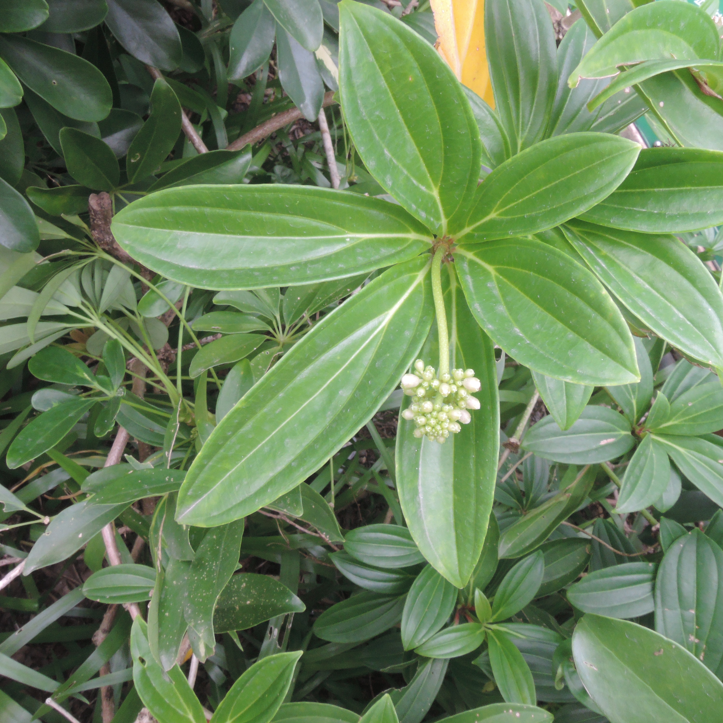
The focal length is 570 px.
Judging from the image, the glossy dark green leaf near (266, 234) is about 5.2 inches long.
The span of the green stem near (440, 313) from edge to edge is 0.2 inches.
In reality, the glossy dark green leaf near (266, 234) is 1.6 inches wide.
